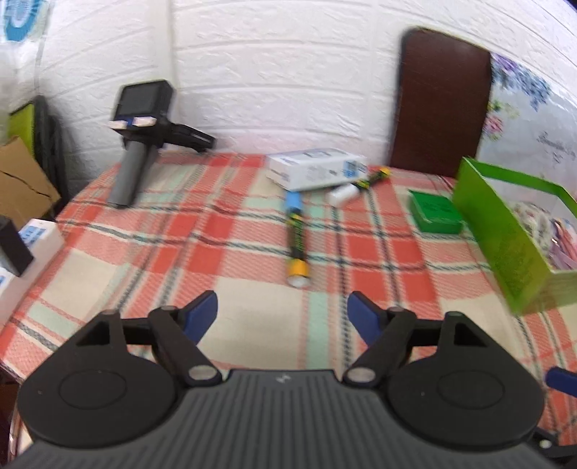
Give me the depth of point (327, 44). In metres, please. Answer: 0.333 m
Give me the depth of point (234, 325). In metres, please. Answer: 0.195 m
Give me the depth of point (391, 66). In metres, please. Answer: 0.338 m
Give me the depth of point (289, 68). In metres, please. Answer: 0.364 m
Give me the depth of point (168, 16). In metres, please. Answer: 0.303 m
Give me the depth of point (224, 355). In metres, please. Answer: 0.175 m
